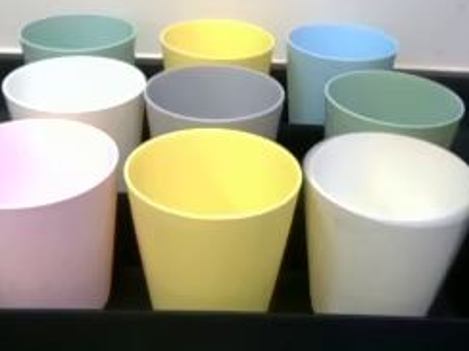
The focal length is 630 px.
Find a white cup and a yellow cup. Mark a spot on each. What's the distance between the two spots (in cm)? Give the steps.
White cup: at (391, 188), depth: about 29.4 cm
Yellow cup: at (212, 179), depth: about 29.3 cm
Gap in the image plane: about 8.4 cm
Depth gap = 29.4 - 29.3 = 0.1 cm
Distance = sqrt(gap in the image plane^2 + depth gap^2) = sqrt(8.4^2 + 0.1^2) = 8.4 cm
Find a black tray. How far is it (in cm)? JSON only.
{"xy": [122, 336], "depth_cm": 26.2}
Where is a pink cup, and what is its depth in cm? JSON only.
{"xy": [24, 175], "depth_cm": 28.5}
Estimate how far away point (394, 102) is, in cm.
36.5
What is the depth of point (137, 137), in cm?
34.5
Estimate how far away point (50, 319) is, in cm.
25.5
